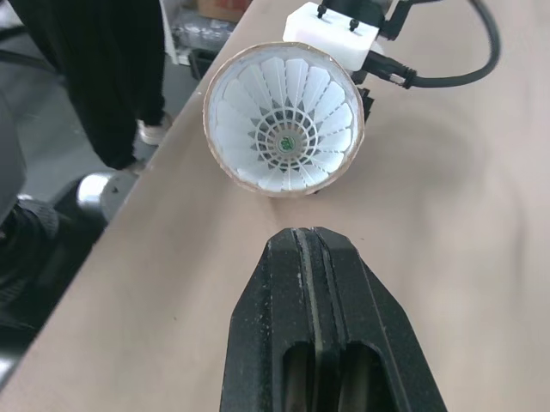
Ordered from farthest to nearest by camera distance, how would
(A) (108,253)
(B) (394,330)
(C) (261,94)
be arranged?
1. (A) (108,253)
2. (C) (261,94)
3. (B) (394,330)

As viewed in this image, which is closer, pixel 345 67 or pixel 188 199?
pixel 345 67

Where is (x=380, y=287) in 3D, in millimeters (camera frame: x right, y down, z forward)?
(21, 17, 69)

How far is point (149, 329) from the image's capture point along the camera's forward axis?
22.7 centimetres

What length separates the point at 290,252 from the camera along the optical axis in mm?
74

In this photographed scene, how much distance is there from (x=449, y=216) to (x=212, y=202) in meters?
0.19

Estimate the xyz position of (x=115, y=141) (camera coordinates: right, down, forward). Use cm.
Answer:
(-46.4, -18.7, 96.0)

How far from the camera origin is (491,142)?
1.017ft

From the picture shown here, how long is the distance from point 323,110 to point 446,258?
0.15m

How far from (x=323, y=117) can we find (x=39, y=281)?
32.7 centimetres

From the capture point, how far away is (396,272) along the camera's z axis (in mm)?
246

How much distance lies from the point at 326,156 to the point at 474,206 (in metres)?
0.16

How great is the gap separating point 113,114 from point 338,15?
85.4 cm

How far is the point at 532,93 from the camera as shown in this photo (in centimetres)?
34.1

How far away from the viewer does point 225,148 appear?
0.18 m

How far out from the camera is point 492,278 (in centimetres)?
24.3

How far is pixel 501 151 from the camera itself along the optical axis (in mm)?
304

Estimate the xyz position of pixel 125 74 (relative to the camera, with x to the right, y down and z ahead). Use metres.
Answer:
(-0.398, -0.347, 0.874)

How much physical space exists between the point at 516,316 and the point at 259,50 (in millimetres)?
242

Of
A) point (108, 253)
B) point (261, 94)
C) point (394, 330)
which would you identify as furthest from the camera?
point (108, 253)

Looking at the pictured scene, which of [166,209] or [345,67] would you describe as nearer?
[345,67]

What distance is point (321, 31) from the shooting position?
17.9 centimetres

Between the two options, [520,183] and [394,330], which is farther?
[520,183]
